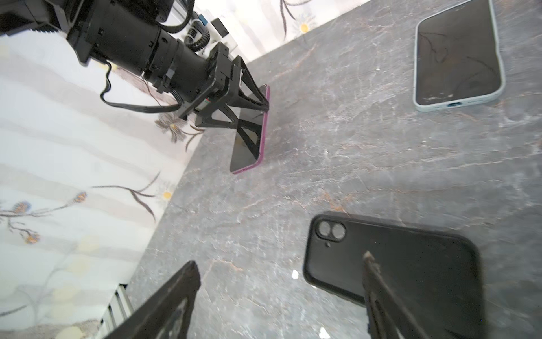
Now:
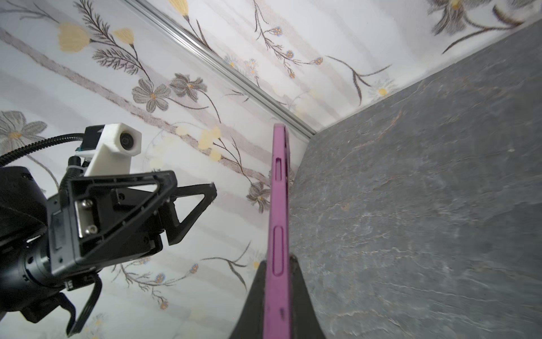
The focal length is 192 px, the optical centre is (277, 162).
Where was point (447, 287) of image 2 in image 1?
[324, 164]
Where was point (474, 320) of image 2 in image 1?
[336, 179]
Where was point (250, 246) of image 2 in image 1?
[159, 176]
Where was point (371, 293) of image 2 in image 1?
[272, 184]
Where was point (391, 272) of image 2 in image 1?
[289, 165]
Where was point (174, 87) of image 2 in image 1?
out of view
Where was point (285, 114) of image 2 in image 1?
hidden
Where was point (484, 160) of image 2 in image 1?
[362, 77]
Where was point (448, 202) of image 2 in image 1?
[335, 109]
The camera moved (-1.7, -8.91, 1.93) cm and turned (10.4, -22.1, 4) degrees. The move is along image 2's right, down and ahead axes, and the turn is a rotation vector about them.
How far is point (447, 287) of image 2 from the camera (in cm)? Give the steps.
Match in image 1: (324, 164)
Lens distortion: small, but non-square pixels can throw off triangulation
Estimated depth ≈ 21.5 cm
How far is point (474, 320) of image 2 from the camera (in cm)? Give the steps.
Match in image 1: (336, 179)
Lens distortion: small, but non-square pixels can throw off triangulation
Estimated depth ≈ 18.7 cm
